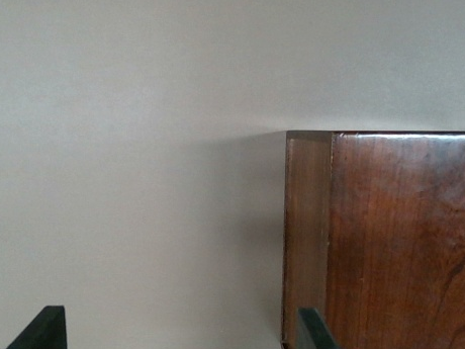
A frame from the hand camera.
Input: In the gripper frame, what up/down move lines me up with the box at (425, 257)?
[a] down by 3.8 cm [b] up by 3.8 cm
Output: [a] down by 3.8 cm
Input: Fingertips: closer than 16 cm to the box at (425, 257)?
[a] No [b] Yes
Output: [a] No
